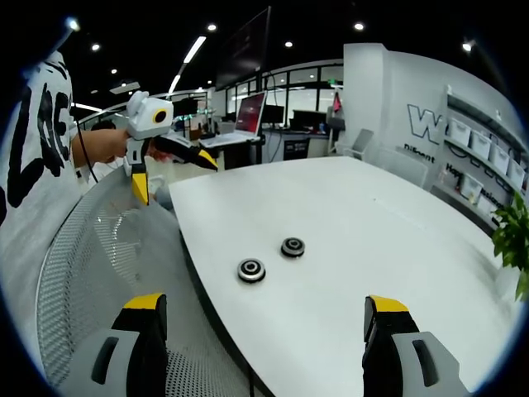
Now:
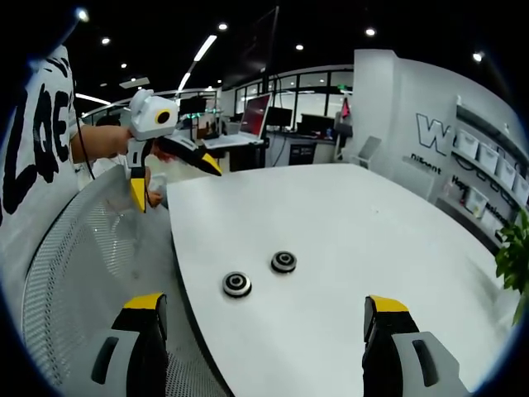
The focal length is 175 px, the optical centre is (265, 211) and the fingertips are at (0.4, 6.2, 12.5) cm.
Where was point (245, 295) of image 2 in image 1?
[260, 280]
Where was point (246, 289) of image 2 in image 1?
[260, 274]
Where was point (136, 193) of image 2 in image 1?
[139, 186]
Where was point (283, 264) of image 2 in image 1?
[292, 249]
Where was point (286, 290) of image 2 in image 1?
[296, 275]
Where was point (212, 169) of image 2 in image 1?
[211, 165]
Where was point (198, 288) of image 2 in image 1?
[213, 276]
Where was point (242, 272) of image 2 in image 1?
[256, 258]
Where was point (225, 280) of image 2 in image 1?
[240, 267]
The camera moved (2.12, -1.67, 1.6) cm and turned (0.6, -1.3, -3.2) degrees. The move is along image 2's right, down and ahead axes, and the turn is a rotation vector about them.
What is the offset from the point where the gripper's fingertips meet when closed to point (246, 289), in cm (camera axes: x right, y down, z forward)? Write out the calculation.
In image 1: (260, 274)
Lens distortion: too large to triangulate
Estimated depth ~ 23.3 cm
Right of the camera ~ -2.8 cm
Down from the camera ~ 11.2 cm
Offset = (right, down, depth) - fingertips = (-2.8, 11.2, 23.3) - (0.4, 6.2, 12.5) = (-3.2, 5.0, 10.8) cm
Is that point where the fingertips would close? no
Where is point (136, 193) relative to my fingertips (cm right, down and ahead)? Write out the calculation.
In image 1: (139, 186)
Lens distortion: too large to triangulate
Estimated depth ~ 18.9 cm
Right of the camera ~ -17.4 cm
Down from the camera ~ -2.4 cm
Offset = (right, down, depth) - fingertips = (-17.4, -2.4, 18.9) - (0.4, 6.2, 12.5) = (-17.8, -8.6, 6.4) cm
Is that point where the fingertips would close? no
